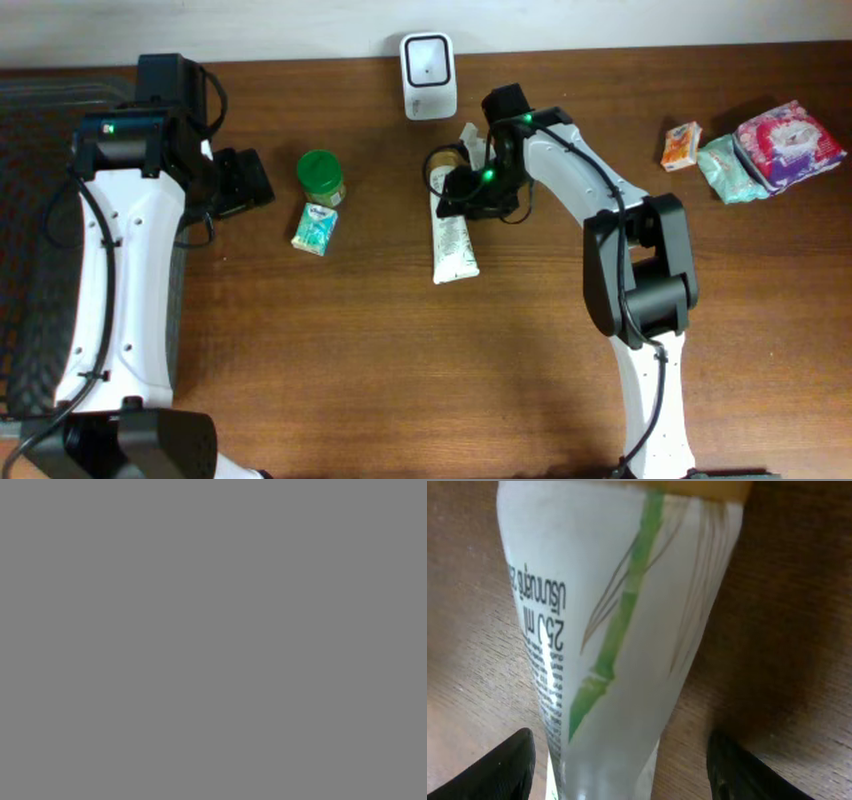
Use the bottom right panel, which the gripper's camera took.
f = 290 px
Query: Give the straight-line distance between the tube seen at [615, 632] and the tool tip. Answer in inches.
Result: Approximately 1.9 inches.
